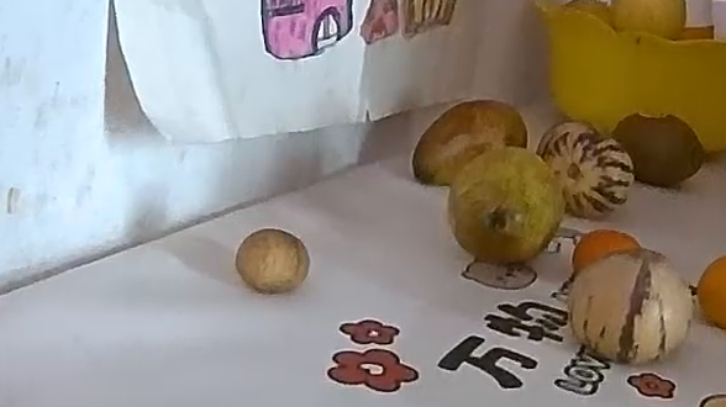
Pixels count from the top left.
Operator: If the striped melon at 629,300 is handed over to where the small round brown fruit at 272,260 sits, which way does it travel in the image, left or right?
Robot: left
Operator: Which way should the wrist camera pan, right or left, to push the yellow bowl at 608,72 out of the image soonest?
Robot: left
Operator: If this photo were flipped top-to-bottom, would the striped melon at 629,300 be to the right or left of the small round brown fruit at 272,260?
Robot: right
